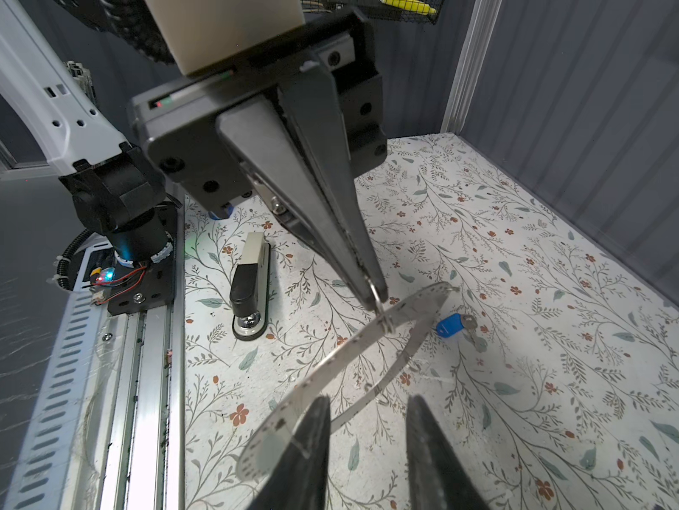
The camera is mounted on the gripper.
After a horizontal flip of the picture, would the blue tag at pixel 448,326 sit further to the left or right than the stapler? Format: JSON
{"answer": "left"}
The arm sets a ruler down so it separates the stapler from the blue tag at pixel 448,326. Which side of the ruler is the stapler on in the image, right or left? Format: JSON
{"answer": "left"}
